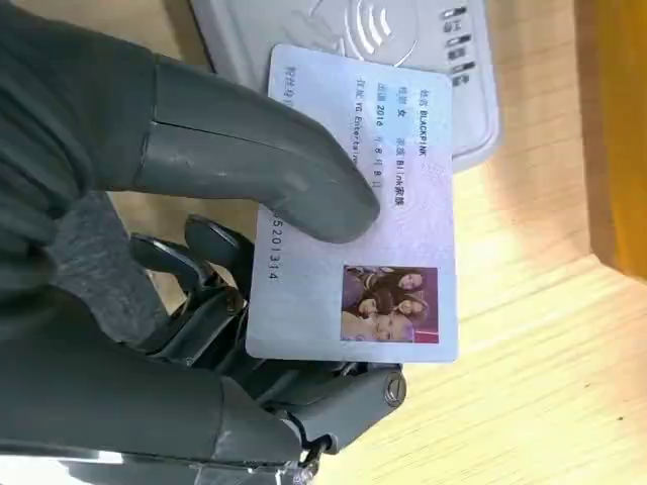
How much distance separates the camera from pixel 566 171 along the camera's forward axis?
18.1 centimetres

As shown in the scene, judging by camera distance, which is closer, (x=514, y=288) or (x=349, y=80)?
(x=349, y=80)

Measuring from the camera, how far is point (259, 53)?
0.467 feet

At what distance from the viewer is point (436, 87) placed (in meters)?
0.141

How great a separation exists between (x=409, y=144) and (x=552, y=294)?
124mm

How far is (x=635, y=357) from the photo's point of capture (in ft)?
0.744

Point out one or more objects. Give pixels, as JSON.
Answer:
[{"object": "card", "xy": [404, 227]}]

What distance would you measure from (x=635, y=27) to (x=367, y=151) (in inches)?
4.25

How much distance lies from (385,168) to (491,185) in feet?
0.235

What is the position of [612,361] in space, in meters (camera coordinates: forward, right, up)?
(0.227, 0.160, -0.066)

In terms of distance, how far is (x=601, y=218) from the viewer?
18.7cm

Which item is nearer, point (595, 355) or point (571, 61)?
point (571, 61)

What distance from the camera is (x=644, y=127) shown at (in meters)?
0.152

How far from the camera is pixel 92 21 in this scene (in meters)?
0.152

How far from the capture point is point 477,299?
0.671 ft

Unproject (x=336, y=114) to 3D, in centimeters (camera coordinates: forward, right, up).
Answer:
(13.7, 0.4, 4.0)

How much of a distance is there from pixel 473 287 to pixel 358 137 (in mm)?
105
